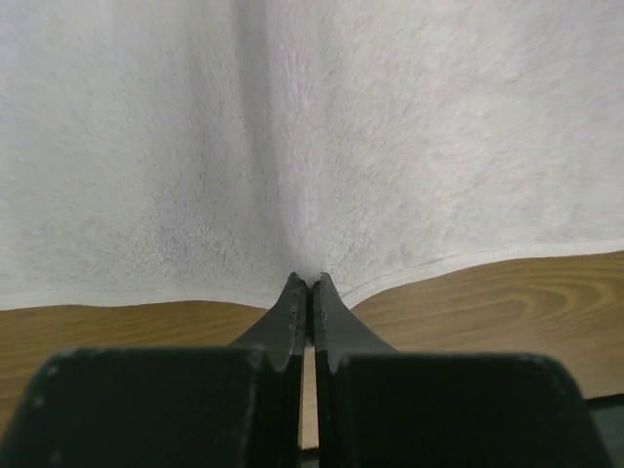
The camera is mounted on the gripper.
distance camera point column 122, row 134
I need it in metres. 0.157 metres
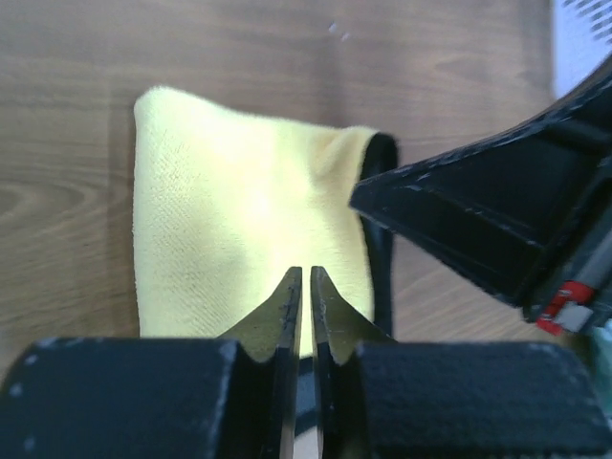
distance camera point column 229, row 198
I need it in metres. 0.183 metres
